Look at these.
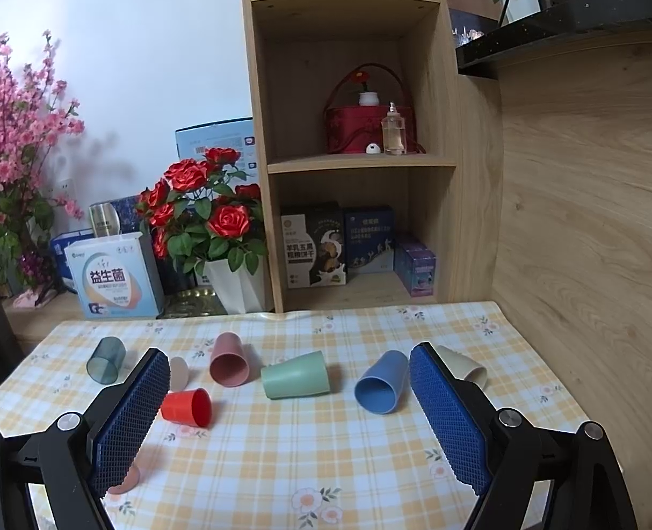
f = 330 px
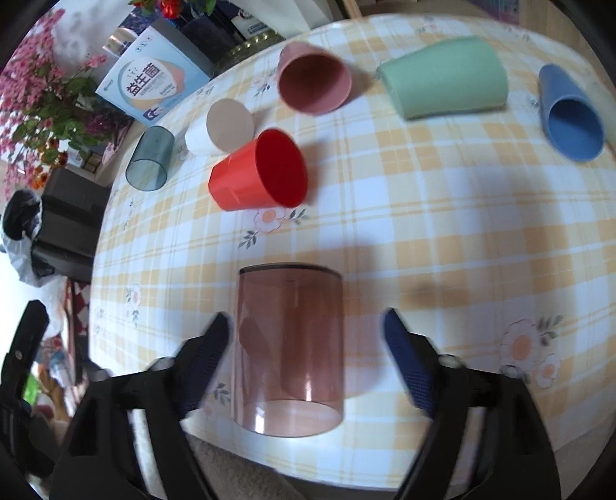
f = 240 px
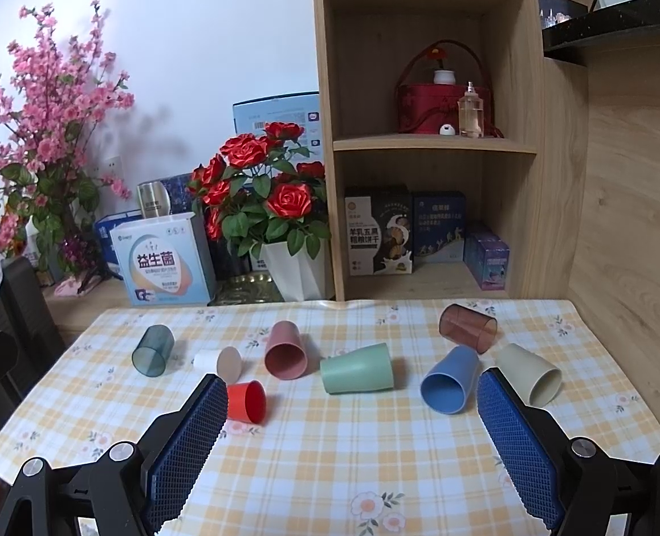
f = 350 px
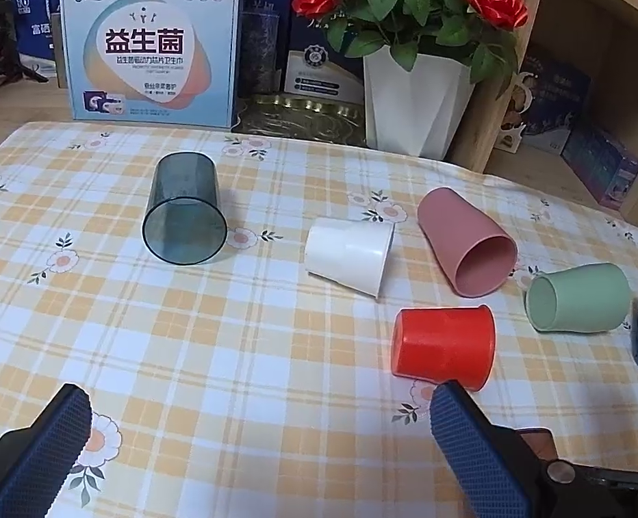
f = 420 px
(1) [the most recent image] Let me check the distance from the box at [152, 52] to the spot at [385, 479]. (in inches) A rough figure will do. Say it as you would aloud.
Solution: Twenty-three inches
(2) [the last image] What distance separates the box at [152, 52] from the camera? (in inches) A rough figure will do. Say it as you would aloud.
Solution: Twenty inches
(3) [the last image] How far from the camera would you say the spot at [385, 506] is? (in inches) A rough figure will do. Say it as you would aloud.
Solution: Nine inches
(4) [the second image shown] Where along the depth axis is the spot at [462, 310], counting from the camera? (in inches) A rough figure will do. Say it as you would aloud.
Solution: Five inches
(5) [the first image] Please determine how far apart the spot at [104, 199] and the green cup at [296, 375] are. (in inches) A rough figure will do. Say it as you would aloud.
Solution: Thirty-eight inches
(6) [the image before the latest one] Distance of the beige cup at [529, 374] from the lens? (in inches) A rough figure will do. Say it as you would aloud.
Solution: Seventeen inches
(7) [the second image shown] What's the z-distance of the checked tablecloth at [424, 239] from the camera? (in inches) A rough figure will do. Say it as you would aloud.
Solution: Six inches
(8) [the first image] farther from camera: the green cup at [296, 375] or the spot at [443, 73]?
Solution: The spot at [443, 73]
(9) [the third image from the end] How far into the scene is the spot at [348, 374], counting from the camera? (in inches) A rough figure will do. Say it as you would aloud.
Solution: Six inches
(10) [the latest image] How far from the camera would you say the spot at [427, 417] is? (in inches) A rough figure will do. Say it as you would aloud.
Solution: Eleven inches
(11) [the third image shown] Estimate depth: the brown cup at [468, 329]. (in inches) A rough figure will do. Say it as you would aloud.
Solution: Twenty-two inches
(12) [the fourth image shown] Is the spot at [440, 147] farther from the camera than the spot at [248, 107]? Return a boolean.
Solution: False
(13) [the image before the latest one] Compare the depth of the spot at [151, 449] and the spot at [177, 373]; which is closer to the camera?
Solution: The spot at [151, 449]
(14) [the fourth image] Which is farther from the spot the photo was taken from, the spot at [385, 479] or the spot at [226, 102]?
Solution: The spot at [226, 102]
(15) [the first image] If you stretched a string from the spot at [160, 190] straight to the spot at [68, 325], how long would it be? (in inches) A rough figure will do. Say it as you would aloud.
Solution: Twenty inches
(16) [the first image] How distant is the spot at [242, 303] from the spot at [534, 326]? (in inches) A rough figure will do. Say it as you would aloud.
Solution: Twenty-six inches
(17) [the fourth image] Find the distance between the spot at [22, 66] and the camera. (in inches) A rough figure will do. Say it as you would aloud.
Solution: Twenty-six inches
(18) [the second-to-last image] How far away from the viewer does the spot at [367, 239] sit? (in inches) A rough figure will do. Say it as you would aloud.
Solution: Thirty-six inches
